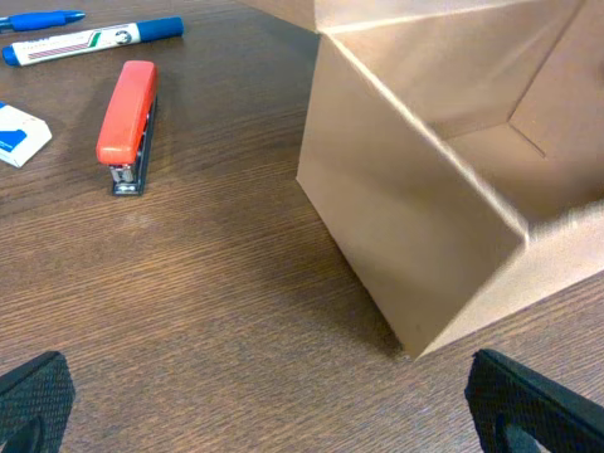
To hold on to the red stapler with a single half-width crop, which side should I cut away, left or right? right
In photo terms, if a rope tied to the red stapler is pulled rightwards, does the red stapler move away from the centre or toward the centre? toward the centre
